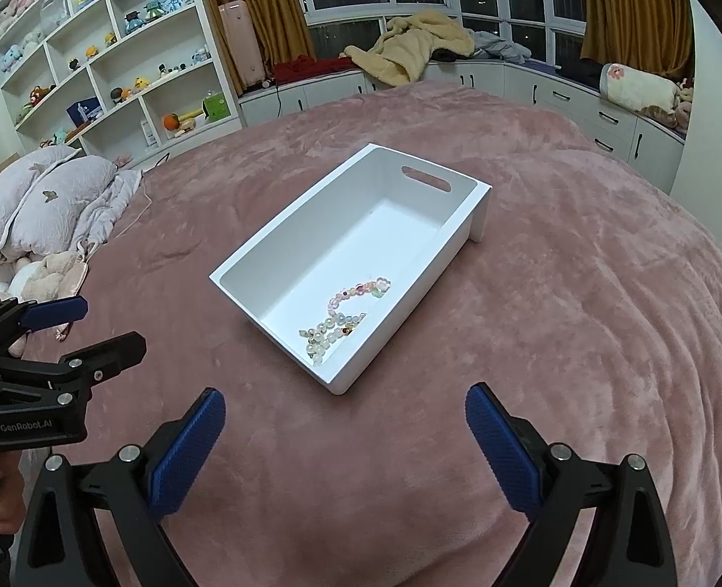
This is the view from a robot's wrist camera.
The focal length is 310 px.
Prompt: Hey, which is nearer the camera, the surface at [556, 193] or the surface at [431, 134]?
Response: the surface at [556, 193]

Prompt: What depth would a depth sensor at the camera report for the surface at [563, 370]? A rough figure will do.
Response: 27 cm

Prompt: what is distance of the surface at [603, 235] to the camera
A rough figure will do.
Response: 39 cm

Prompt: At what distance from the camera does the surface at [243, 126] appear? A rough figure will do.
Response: 117 cm

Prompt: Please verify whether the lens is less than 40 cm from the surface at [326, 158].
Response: no

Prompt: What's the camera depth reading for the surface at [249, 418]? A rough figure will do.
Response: 31 cm

